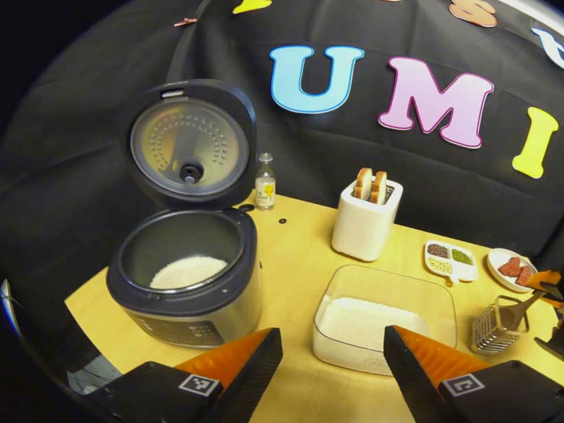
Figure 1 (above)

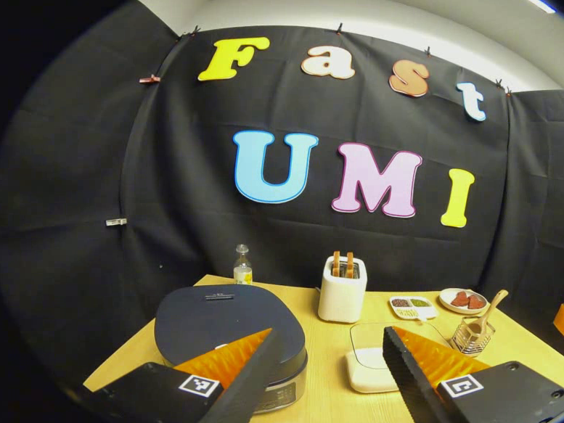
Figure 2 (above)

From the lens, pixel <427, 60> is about 74.1 cm away.
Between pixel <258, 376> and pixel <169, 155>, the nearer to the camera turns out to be pixel <258, 376>.
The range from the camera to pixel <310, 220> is 88.0 cm.
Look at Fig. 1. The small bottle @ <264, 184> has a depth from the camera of 69.3 cm.
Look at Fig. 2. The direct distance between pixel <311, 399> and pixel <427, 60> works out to 148.3 cm.
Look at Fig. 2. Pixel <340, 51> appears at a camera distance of 80.2 cm.
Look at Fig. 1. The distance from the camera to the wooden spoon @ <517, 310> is 20.0 cm.
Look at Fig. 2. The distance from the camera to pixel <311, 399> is 29.0 cm.
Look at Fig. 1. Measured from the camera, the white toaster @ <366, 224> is 47.0 cm away.
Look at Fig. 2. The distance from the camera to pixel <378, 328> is 53.7 cm.
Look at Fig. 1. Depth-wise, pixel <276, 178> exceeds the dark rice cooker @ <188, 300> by 66.3 cm.
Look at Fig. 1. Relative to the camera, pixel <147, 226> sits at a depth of 35.9 cm.
